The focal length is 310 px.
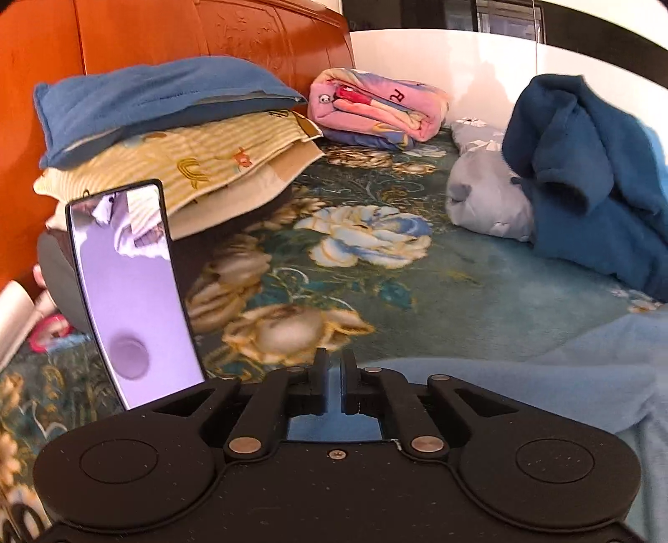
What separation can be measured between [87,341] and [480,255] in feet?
1.553

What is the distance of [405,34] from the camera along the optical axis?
1.263m

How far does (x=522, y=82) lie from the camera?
1186 mm

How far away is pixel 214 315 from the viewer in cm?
29.8

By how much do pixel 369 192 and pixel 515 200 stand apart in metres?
0.275

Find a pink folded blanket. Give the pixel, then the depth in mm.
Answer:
[375, 109], 829 mm

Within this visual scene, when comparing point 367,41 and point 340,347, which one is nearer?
point 340,347

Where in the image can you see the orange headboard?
[166, 33]

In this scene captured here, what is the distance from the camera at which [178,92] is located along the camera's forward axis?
0.284m

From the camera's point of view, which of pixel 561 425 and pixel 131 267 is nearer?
pixel 561 425

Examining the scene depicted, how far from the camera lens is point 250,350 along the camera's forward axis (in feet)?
0.853

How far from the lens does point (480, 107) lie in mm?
1353

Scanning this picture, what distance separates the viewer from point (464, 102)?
136.6cm

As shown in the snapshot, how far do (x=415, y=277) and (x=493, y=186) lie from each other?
0.183 metres

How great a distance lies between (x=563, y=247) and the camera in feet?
0.993

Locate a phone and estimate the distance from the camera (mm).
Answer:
(129, 287), 170 mm

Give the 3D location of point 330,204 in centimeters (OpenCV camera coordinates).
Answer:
(-1.5, -12.5, 51.7)

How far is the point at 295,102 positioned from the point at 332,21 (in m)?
1.005

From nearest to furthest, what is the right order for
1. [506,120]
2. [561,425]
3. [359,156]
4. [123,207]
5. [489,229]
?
[561,425]
[123,207]
[489,229]
[359,156]
[506,120]

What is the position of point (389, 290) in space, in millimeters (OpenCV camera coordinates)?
(52, 12, 323)
